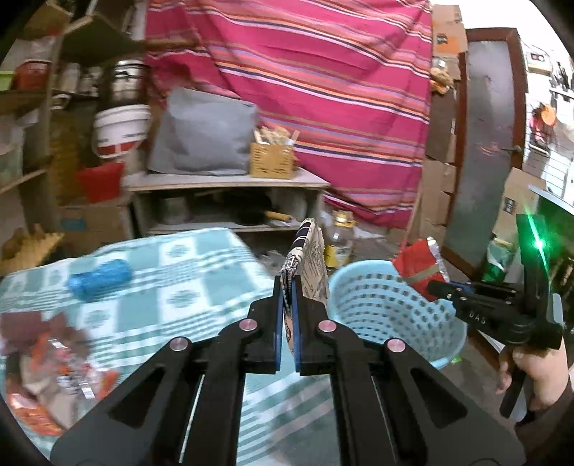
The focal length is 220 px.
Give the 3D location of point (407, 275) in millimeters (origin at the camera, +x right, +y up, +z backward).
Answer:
(155, -61, -252)

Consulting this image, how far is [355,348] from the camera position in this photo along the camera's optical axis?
0.208 ft

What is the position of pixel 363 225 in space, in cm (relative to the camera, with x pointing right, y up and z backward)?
(56.7, 2.0, -156.6)

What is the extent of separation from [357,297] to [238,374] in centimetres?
41.2

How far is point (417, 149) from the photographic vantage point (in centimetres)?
132.1

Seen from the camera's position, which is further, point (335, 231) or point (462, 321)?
point (335, 231)

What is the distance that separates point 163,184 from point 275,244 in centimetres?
62.5

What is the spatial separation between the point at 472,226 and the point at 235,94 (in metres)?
1.758

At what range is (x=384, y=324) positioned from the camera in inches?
17.10

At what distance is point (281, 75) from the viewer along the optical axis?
0.937 meters

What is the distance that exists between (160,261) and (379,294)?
45.9 centimetres

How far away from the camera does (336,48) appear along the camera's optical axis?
0.908 metres

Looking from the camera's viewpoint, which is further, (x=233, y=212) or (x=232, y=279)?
(x=233, y=212)

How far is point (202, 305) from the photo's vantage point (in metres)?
0.304

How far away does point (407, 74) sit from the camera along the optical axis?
1.047 m

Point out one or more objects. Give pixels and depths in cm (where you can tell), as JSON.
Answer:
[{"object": "printed paper wrapper", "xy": [311, 258]}, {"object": "crumpled blue bag", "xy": [100, 277], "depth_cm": 27.2}, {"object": "light blue basket", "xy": [380, 312], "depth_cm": 43.4}, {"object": "striped curtain", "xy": [341, 89], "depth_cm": 105.5}, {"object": "green checked cloth", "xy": [201, 272], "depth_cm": 37.7}]

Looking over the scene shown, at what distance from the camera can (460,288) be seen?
0.178m

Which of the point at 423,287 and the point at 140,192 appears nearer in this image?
the point at 423,287
